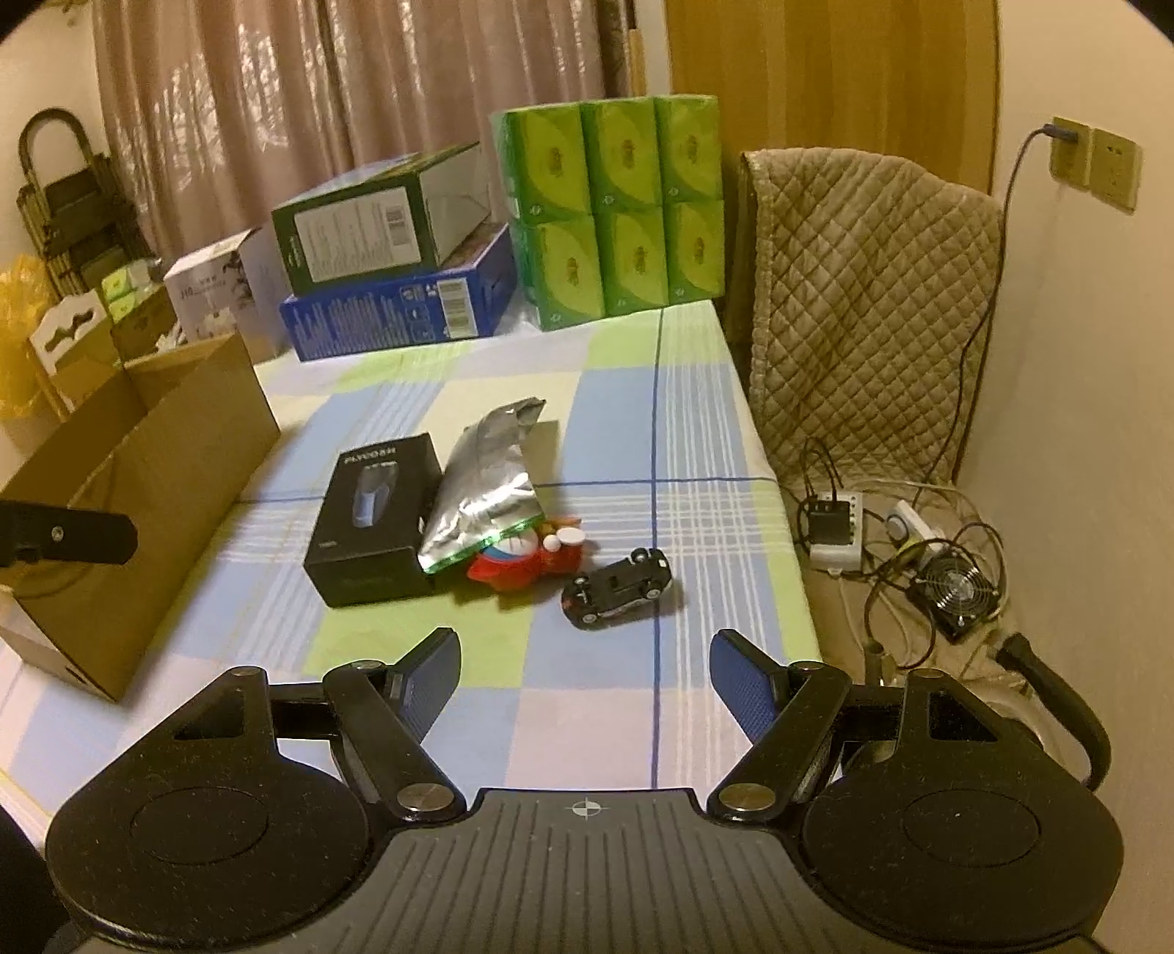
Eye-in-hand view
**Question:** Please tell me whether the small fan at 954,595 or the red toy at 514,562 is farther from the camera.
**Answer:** It would be the small fan.

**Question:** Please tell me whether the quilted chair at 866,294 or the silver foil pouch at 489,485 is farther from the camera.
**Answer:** It would be the quilted chair.

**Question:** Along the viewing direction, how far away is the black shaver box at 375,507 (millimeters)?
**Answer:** The camera is 354 mm from the black shaver box at 375,507.

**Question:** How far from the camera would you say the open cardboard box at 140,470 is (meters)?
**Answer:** I'd say 0.325 m.

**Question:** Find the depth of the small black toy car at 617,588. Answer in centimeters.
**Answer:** 31.6 cm.

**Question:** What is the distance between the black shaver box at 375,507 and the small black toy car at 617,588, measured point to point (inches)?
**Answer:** Roughly 6.8 in in a straight line.

